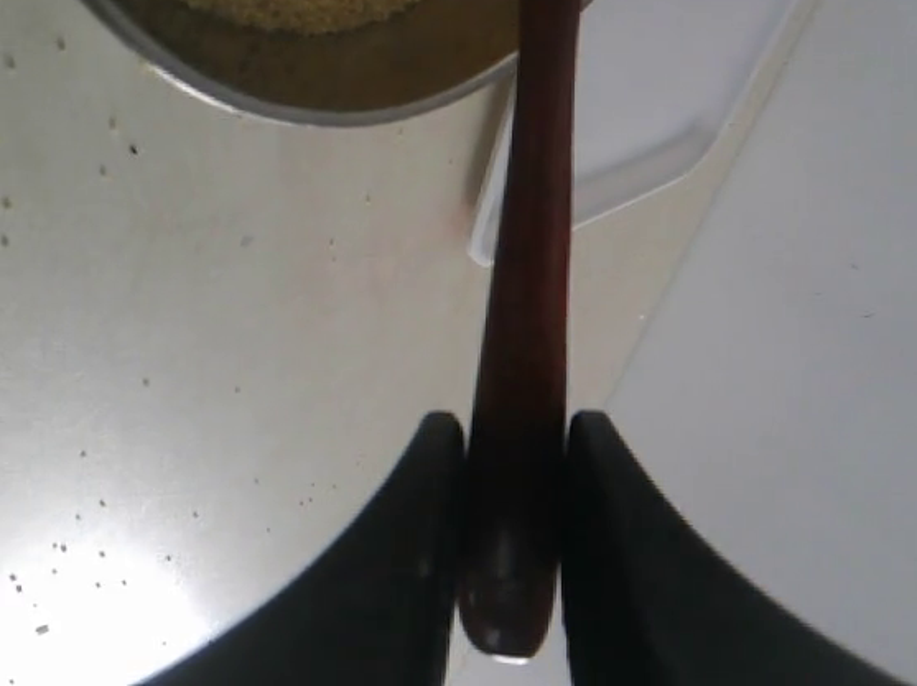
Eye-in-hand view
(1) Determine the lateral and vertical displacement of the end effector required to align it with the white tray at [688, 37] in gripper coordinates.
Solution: 3.2 in right, 1.4 in up.
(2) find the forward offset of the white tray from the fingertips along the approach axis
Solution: 11.2 in.
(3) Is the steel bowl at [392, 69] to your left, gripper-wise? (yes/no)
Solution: Yes.
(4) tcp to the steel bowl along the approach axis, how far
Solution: 2.5 in.
